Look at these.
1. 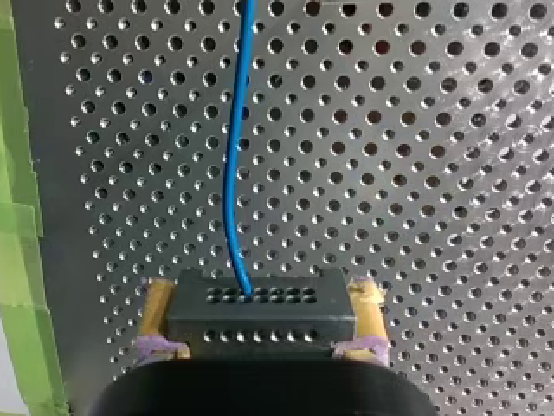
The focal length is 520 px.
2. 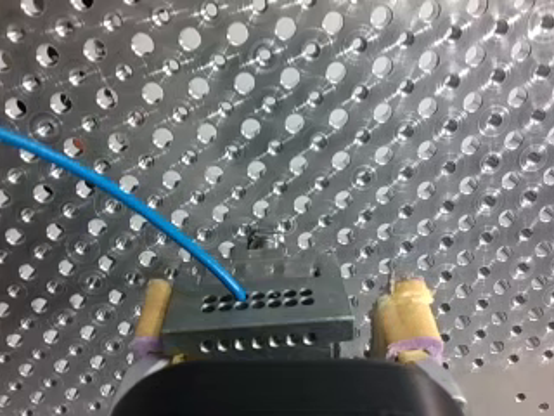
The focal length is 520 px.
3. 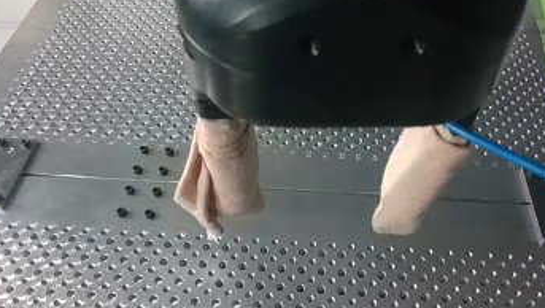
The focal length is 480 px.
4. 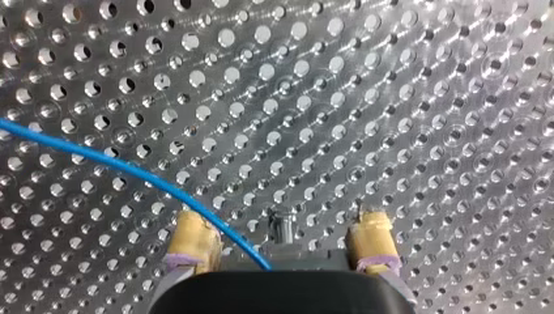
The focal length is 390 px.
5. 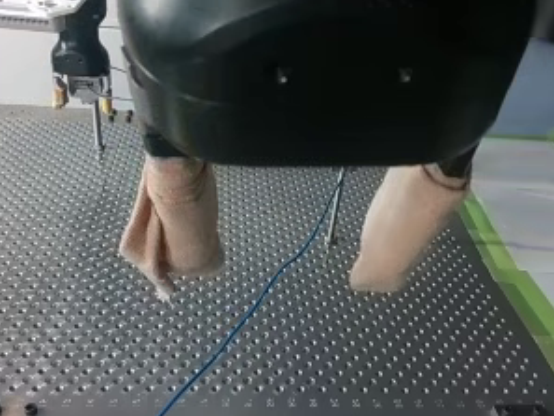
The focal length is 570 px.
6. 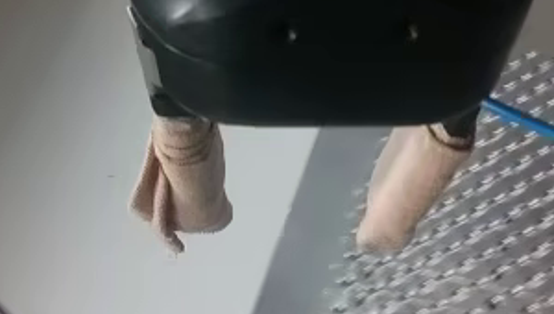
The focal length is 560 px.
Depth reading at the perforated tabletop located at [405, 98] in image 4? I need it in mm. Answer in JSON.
{"result_mm": 231}
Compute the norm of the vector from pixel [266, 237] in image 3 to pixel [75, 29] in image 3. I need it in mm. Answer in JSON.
{"result_mm": 472}
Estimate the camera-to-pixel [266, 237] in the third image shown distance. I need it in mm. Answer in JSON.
{"result_mm": 505}
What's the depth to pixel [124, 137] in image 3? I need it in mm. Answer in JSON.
{"result_mm": 605}
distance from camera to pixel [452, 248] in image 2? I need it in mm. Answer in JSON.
{"result_mm": 262}
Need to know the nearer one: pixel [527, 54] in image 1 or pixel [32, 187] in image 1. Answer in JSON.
{"result": "pixel [527, 54] in image 1"}
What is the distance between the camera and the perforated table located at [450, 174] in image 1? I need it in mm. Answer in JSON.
{"result_mm": 328}
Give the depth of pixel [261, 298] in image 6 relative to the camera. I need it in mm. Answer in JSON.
{"result_mm": 398}
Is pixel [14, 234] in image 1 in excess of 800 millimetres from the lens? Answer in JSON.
{"result": false}
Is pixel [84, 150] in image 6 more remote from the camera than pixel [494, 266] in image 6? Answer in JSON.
{"result": true}
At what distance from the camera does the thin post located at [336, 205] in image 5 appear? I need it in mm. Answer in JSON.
{"result_mm": 721}
